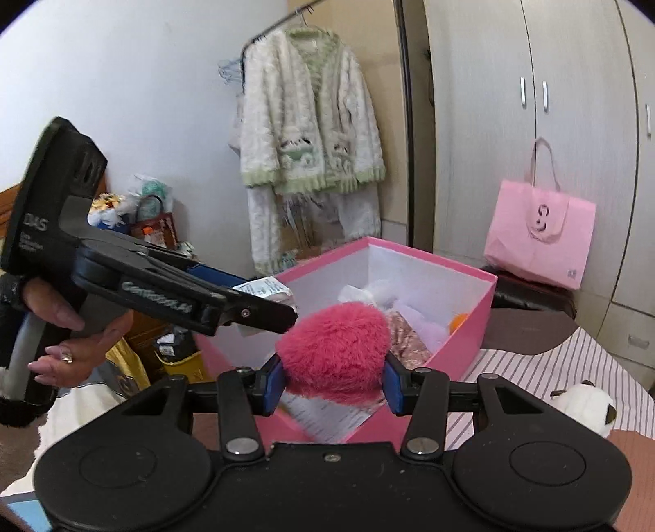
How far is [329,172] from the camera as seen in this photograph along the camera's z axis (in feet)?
3.459

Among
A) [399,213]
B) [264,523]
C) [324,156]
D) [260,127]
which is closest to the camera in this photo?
[264,523]

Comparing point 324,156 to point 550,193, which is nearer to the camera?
point 550,193

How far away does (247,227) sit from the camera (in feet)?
5.396

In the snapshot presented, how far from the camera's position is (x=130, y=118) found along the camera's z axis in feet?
3.343

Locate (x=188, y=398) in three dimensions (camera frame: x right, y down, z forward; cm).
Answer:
(-4.5, 3.4, 8.4)

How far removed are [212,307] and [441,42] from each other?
1.102 meters

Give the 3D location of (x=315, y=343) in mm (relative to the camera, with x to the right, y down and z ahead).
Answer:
(-7, 22, 127)

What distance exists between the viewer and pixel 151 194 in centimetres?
113.8

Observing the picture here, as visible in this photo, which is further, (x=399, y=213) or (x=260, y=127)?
(x=399, y=213)

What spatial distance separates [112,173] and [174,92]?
48.1 centimetres

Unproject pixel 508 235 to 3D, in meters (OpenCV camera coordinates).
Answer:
(0.510, -0.155, 0.770)

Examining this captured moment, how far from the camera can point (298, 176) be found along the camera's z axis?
0.999 meters

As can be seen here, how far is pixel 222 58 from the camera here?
114.6 centimetres

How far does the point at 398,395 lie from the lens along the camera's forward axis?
0.318ft

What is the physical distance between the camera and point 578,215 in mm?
618

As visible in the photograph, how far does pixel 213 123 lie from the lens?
50.68 inches

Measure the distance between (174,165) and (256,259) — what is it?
0.690m

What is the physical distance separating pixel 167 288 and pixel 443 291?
1.118 feet

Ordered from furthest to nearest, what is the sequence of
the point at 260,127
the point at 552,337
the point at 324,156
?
the point at 324,156 > the point at 260,127 > the point at 552,337

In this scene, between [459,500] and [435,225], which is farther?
[435,225]

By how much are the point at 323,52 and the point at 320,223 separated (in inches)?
35.35

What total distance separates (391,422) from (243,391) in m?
0.150
